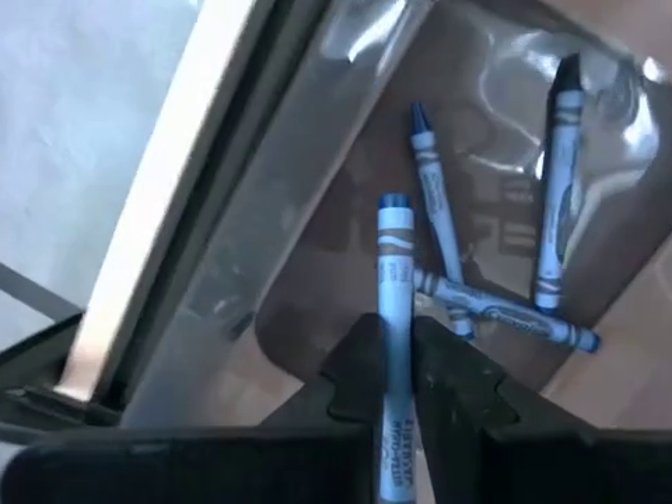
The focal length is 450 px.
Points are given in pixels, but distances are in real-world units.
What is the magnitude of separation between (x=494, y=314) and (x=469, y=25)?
10.5cm

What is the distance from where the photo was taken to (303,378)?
20.2 centimetres

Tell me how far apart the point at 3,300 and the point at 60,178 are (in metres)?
0.378

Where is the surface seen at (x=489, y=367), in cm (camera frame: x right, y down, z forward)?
(2.6, 2.0, 7.6)

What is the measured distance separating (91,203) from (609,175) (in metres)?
1.144

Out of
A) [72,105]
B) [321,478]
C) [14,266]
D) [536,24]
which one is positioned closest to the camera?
[321,478]

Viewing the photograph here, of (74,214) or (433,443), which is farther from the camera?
(74,214)

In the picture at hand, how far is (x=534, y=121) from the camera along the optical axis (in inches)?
6.39

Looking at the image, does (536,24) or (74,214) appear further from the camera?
(74,214)

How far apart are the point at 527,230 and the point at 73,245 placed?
118.1 centimetres

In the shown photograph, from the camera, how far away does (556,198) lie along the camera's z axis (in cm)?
16.4

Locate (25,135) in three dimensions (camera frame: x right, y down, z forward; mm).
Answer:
(-714, -270, 1076)

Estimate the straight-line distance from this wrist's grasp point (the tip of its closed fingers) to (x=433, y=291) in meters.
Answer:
0.063

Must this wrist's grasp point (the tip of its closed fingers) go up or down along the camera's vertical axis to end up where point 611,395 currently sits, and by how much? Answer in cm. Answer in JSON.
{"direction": "down", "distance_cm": 4.0}

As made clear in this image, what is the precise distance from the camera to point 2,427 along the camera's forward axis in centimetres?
18.0

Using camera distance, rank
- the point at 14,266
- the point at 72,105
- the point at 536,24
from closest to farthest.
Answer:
the point at 536,24 → the point at 72,105 → the point at 14,266

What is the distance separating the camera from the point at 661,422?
0.182 m

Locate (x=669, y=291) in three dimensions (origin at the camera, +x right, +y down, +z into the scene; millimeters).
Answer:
(130, 16, 169)

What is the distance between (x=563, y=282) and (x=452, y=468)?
0.430ft

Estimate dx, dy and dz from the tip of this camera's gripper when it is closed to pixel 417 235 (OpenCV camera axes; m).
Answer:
(0.017, -0.026, 0.069)

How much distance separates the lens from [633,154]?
160mm

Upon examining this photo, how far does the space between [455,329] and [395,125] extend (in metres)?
0.082

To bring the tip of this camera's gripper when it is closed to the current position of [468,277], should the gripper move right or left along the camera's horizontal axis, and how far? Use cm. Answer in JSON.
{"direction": "right", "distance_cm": 3.8}

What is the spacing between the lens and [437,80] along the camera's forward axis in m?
0.164

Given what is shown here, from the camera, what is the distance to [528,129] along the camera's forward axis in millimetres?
163

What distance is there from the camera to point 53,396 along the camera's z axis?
0.653 feet

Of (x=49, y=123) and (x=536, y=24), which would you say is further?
(x=49, y=123)
